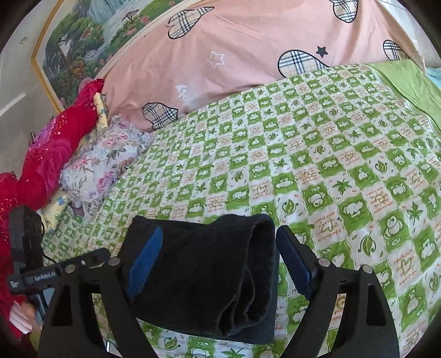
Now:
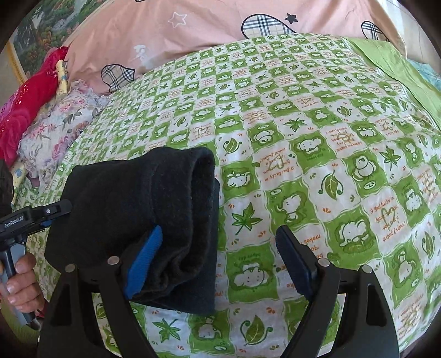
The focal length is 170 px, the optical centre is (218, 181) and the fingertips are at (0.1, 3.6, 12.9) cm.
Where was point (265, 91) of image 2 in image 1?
[311, 143]
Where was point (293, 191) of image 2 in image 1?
[340, 250]
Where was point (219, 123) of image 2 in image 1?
[276, 182]
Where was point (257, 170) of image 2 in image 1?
[311, 231]
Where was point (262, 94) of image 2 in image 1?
[310, 147]
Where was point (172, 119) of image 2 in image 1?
[229, 173]
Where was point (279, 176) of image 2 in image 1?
[330, 238]
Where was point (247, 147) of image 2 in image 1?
[302, 209]
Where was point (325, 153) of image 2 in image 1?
[365, 216]
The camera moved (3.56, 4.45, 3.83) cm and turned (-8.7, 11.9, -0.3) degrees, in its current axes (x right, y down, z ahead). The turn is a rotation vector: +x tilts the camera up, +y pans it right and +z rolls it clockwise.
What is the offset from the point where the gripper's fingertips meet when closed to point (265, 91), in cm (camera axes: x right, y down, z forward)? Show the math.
Same point in image 1: (311, 143)
Lens distortion: too large to triangulate
Estimated depth ≈ 26.2 cm
Right of the camera ≈ 8.3 cm
Down from the camera ≈ -16.1 cm
Offset = (right, down, depth) − fingertips = (8.3, -16.1, 26.2) − (0.1, 3.6, 12.9) = (8.2, -19.7, 13.3) cm
Would the fingertips close on that exact spot? no
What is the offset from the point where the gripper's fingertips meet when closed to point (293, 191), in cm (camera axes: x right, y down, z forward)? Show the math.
Same point in image 1: (340, 250)
Lens distortion: too large to triangulate
Estimated depth ≈ 13.7 cm
Right of the camera ≈ 6.6 cm
Down from the camera ≈ 0.8 cm
Offset = (right, down, depth) − fingertips = (6.6, 0.8, 13.7) − (0.1, 3.6, 12.9) = (6.5, -2.8, 0.8) cm
Would the fingertips close on that exact spot? no
